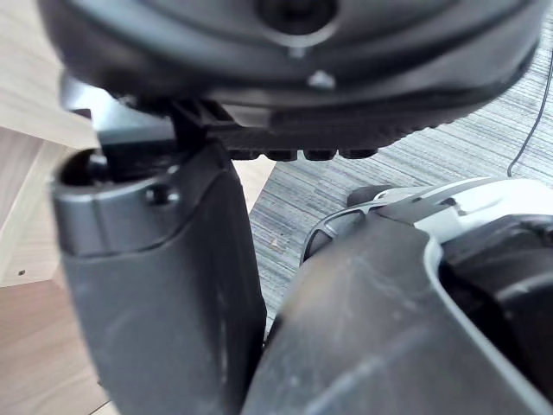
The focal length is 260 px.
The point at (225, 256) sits six centimetres from the camera.
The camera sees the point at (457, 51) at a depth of five centimetres.
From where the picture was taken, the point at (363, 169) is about sixty centimetres away.
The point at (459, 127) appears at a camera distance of fifty-six centimetres.
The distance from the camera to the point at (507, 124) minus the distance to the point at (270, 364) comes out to forty-eight centimetres.
